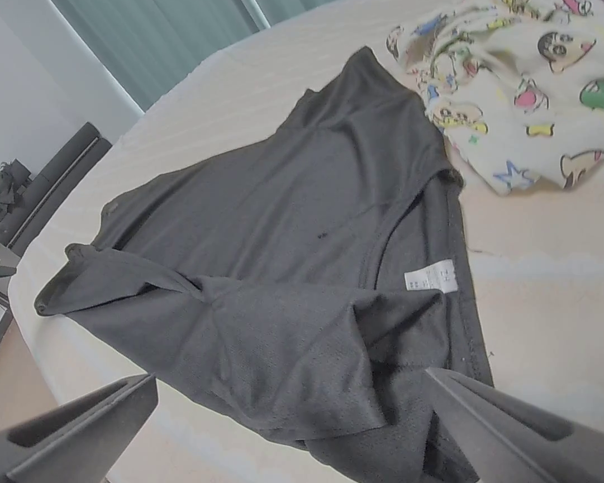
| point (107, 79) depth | 78.4 inches |
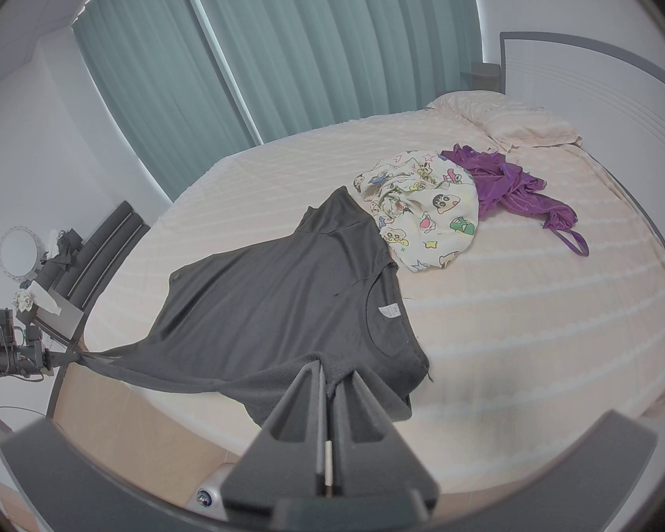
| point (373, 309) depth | 12.3 inches |
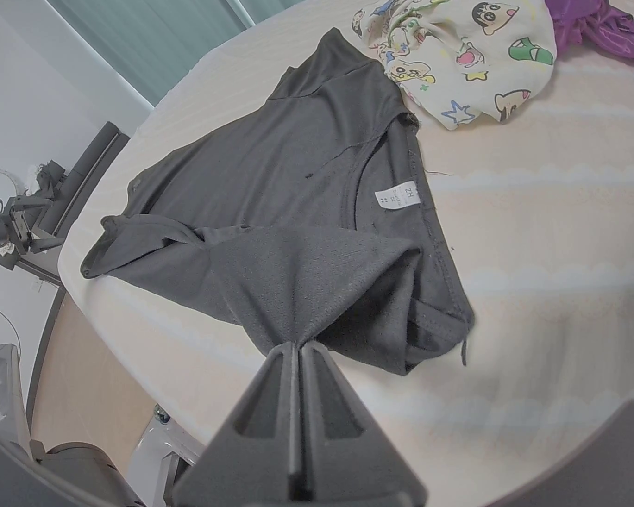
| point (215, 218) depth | 10.4 inches |
